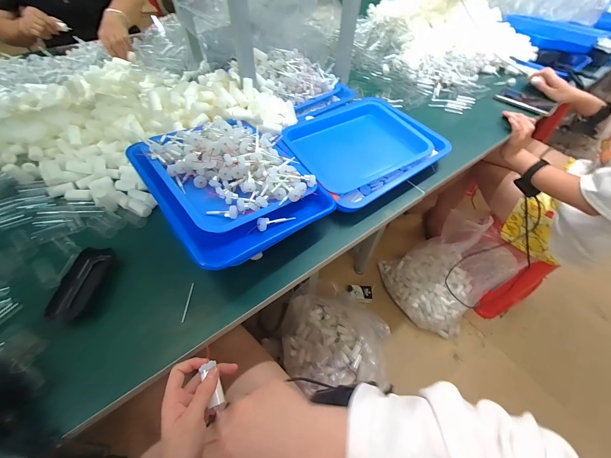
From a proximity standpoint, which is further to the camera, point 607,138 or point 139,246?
point 607,138

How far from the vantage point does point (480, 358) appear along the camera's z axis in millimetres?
1022

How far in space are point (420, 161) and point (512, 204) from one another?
1.751 feet

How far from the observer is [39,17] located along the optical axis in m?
0.810

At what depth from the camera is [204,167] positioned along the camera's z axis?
0.447m

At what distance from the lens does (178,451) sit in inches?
10.40

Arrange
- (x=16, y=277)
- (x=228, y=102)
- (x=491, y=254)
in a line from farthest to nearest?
(x=491, y=254) > (x=228, y=102) > (x=16, y=277)

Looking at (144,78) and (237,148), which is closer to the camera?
(237,148)

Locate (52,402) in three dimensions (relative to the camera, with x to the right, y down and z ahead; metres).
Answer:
(-0.306, 0.210, 0.311)

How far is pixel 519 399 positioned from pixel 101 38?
185.2 cm

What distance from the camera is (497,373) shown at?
3.299 ft

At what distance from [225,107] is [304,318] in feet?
2.174

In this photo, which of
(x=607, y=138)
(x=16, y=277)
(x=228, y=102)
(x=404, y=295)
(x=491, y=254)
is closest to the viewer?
(x=16, y=277)

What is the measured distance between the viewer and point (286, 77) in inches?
26.25

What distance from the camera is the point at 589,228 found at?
0.683 metres

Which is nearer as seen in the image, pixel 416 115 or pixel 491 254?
pixel 416 115

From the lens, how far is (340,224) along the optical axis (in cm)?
51.2

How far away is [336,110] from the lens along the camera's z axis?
0.644 m

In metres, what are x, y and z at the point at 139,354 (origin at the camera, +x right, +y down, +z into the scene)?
(-0.236, 0.178, 0.366)

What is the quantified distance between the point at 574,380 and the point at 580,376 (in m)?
0.041

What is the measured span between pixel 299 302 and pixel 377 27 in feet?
3.500

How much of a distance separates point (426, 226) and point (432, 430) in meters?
1.202

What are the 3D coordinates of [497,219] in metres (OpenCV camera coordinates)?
(0.663, -0.032, 0.890)
